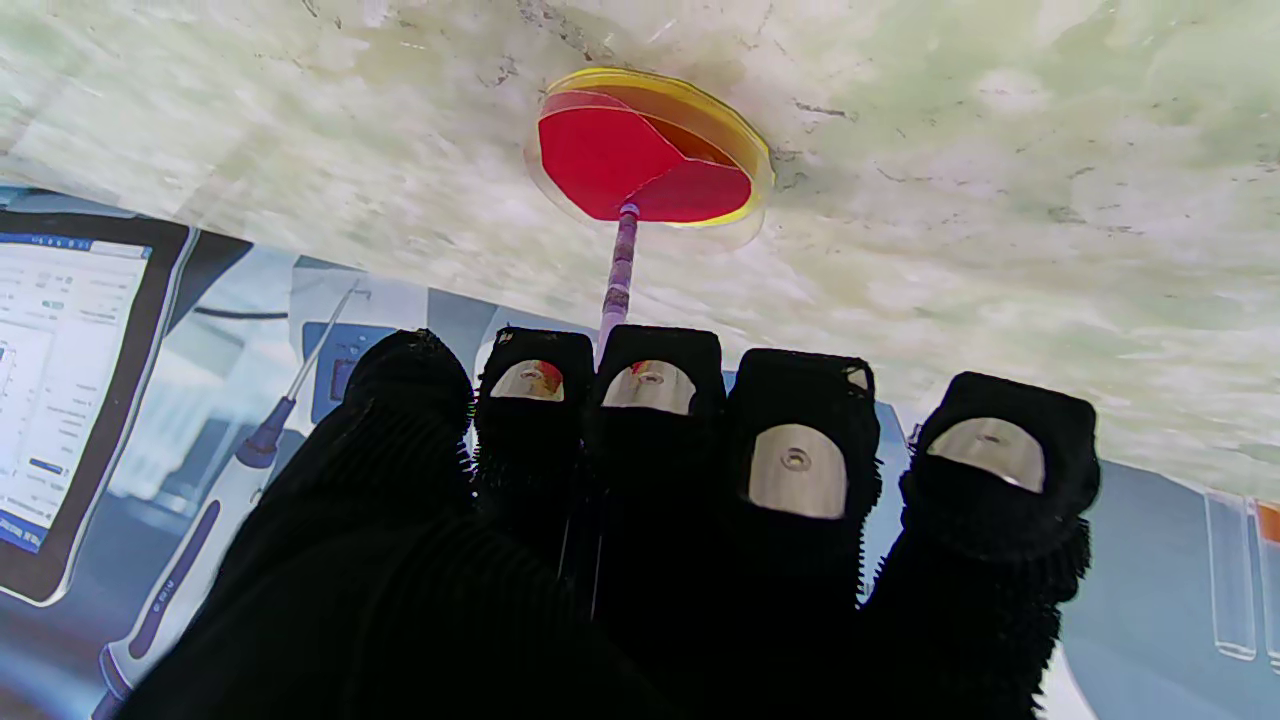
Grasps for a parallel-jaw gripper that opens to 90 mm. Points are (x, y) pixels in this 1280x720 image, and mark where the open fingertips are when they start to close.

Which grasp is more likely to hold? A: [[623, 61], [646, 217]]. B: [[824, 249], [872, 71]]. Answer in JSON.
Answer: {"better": "A", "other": "misses"}

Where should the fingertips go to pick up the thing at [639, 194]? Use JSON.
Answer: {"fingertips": [[520, 131], [758, 110]]}

